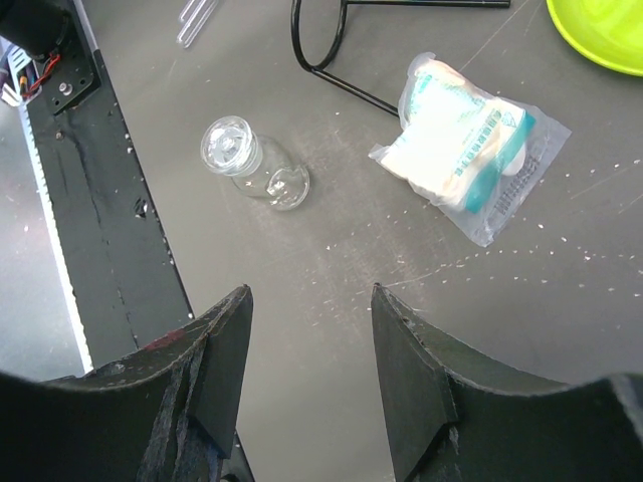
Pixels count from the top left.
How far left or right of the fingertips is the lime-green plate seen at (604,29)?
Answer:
Roughly 19 cm to the right.
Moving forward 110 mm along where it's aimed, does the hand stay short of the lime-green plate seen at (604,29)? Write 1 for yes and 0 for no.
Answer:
1
